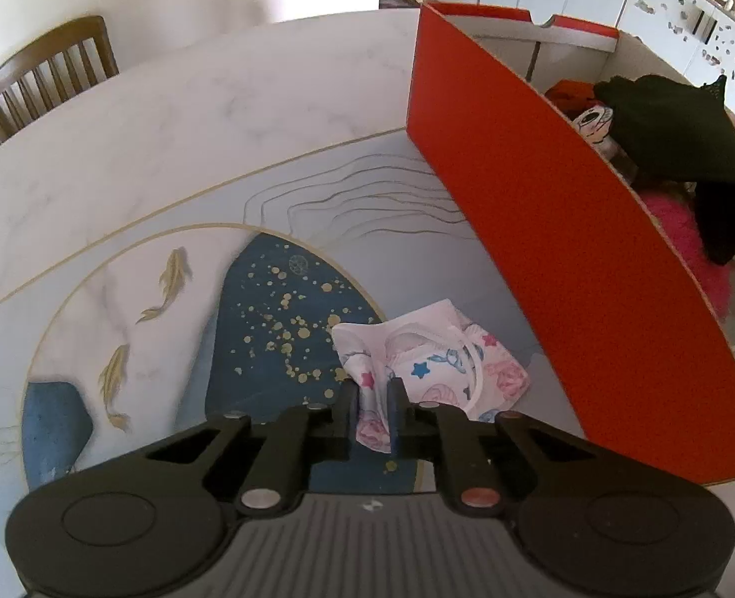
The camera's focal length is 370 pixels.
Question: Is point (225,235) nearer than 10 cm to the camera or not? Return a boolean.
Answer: False

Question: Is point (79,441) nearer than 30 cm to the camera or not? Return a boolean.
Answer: True

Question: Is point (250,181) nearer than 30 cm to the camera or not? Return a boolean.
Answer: True

